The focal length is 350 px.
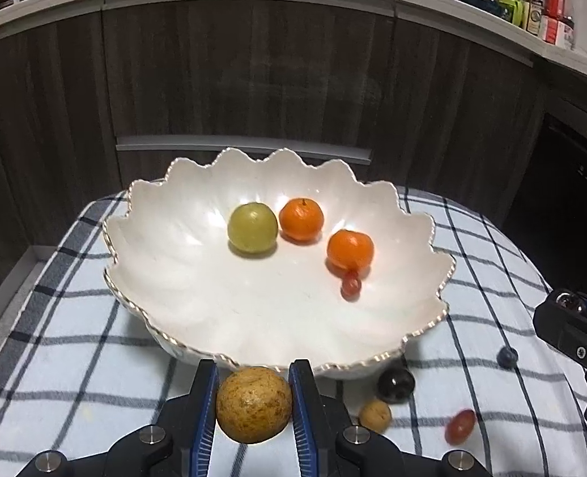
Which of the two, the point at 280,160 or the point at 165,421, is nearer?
the point at 165,421

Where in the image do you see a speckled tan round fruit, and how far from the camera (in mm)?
(254, 404), 97 mm

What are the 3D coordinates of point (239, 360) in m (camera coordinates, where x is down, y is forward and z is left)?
(0.085, 0.232, 0.037)

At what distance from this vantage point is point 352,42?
616 mm

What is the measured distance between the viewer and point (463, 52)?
0.61m

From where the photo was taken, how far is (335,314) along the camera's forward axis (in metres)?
0.29

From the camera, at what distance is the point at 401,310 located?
0.906 feet

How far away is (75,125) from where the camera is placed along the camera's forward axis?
26.88 inches

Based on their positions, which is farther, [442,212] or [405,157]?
[405,157]

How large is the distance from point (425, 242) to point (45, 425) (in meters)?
0.34

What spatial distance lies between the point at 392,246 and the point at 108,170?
0.72 metres

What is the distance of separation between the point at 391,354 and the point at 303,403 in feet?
0.35

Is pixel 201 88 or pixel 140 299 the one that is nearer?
pixel 140 299

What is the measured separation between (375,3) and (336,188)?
1.523 ft

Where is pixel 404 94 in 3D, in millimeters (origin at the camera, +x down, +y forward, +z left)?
(-311, 680, -243)

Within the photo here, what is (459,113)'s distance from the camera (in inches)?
27.38

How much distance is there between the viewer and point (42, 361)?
20.7 centimetres

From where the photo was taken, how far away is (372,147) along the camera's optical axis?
2.481 ft
